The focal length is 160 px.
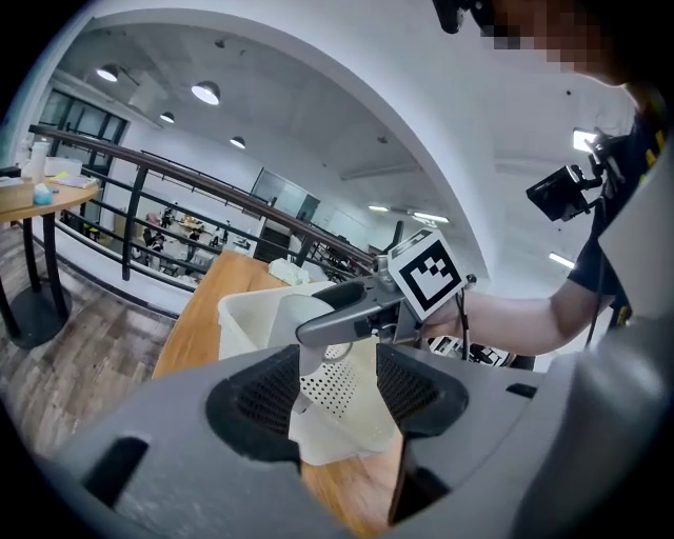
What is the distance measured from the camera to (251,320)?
0.23 m

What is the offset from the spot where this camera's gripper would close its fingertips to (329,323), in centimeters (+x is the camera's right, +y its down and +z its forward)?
(-1.4, 0.3, 4.5)

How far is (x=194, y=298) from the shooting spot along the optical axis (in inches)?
11.50

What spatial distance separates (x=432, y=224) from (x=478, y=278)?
82.91 inches

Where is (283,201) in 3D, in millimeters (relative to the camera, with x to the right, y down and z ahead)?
(-2017, -2607, 5769)

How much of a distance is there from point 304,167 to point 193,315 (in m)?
6.05

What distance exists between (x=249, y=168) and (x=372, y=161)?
4.10 metres

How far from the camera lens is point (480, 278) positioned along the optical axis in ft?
11.39

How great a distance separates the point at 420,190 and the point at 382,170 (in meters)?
1.17

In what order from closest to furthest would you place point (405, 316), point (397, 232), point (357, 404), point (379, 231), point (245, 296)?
1. point (405, 316)
2. point (245, 296)
3. point (357, 404)
4. point (397, 232)
5. point (379, 231)

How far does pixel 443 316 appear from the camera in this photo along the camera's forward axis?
0.16 meters

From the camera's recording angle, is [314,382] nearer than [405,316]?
No

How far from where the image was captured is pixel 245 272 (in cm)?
53.5

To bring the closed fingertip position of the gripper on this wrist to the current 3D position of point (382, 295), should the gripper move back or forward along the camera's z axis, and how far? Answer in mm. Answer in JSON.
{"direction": "forward", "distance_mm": 55}

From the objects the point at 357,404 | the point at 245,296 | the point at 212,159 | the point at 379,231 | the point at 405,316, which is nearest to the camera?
the point at 405,316

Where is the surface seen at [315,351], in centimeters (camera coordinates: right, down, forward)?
(-2.4, 10.0, 17.7)

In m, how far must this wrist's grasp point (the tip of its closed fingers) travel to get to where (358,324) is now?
0.05

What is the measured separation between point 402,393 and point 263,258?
444.6 centimetres

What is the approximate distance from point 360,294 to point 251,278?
438mm

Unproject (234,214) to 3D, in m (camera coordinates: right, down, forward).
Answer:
(-3.492, -1.868, 4.788)

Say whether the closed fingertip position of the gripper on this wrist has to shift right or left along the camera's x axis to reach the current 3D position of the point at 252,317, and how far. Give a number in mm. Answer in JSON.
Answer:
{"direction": "left", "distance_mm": 144}

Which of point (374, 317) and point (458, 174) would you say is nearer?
point (374, 317)

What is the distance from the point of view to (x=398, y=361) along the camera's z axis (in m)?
0.07

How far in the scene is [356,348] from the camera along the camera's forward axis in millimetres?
394

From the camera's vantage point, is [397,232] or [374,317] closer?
[374,317]

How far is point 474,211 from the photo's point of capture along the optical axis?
181.7 cm

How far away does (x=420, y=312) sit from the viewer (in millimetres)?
142
